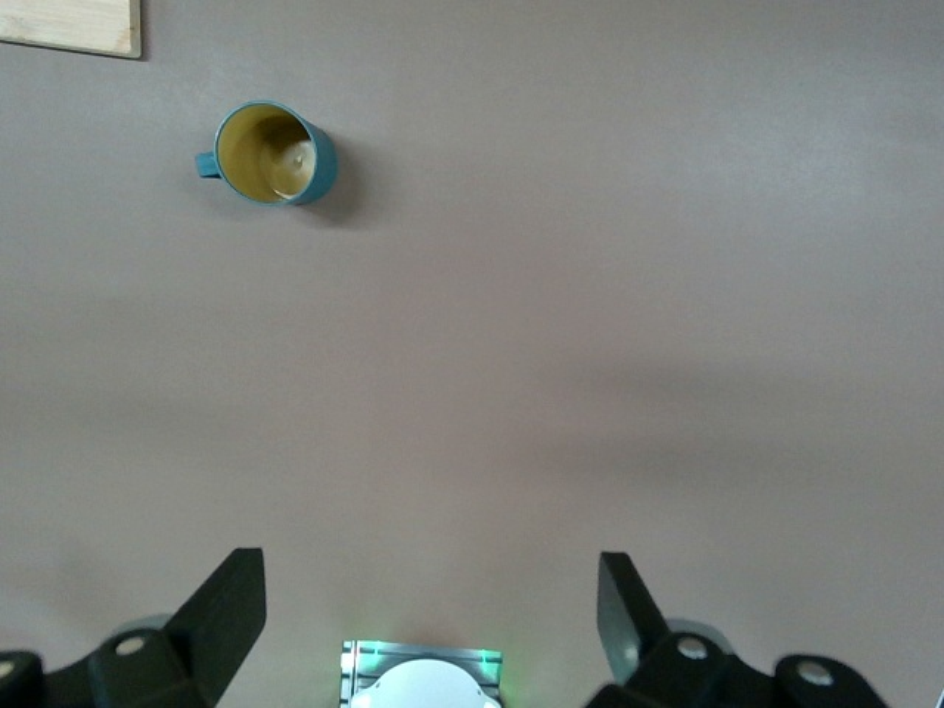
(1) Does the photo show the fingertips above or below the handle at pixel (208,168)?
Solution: below
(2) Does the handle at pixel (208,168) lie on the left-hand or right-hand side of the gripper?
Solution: left
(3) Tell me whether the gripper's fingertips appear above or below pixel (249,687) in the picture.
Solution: above
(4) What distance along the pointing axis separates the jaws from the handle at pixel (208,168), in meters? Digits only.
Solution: 0.331
